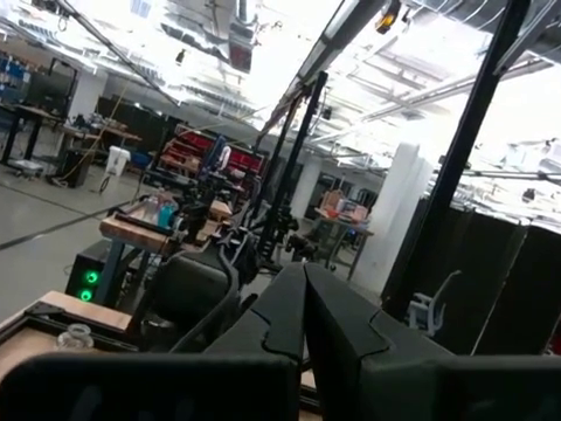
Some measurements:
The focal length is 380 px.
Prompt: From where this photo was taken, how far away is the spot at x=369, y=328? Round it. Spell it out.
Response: Seven centimetres

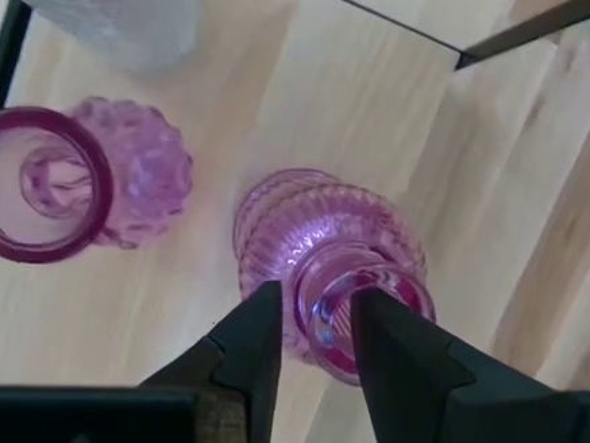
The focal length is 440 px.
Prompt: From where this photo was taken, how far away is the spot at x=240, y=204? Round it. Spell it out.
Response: Twenty-two centimetres

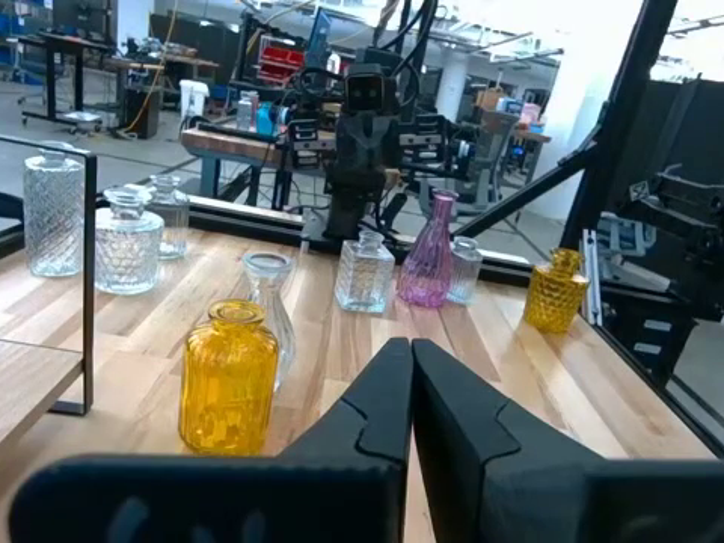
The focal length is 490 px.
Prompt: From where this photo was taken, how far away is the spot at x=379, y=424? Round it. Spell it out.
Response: Seven centimetres

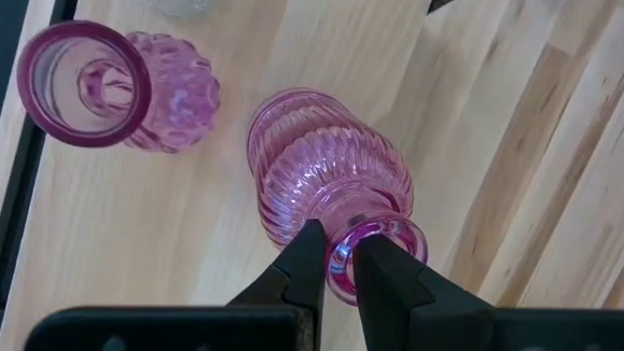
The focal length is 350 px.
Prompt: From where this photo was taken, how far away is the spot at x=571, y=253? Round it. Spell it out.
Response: Thirty-three centimetres

